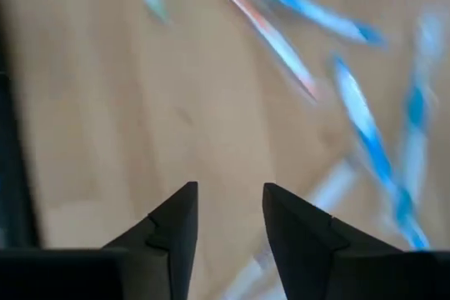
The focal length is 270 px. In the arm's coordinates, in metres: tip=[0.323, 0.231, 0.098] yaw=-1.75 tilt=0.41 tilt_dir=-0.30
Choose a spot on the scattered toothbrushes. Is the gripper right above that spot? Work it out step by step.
Scattered toothbrushes: pixel (363, 125)
Spot straight below the gripper: (213, 178)
Error right in the image ≈ 0.128 m
Error up in the image ≈ 0.045 m
Image right, in the arm's axes = (cos(yaw), sin(yaw)) = (cos(-1.75), sin(-1.75)) = (-0.178, -0.984)
Image up, in the arm's axes = (-sin(yaw), cos(yaw)) = (0.984, -0.178)
Move = error right · image right + error up · image up = 0.128 · (-0.178, -0.984) + 0.045 · (0.984, -0.178) = (0.021, -0.134) m
Goal = tip + move = (0.323, 0.231) + (0.021, -0.134) = (0.344, 0.097) m
Distance to move = √(0.021² + (-0.134)²) = 0.136 m
Lined up (within 0.02 m)? 0.136 ≥ 0.02, so no
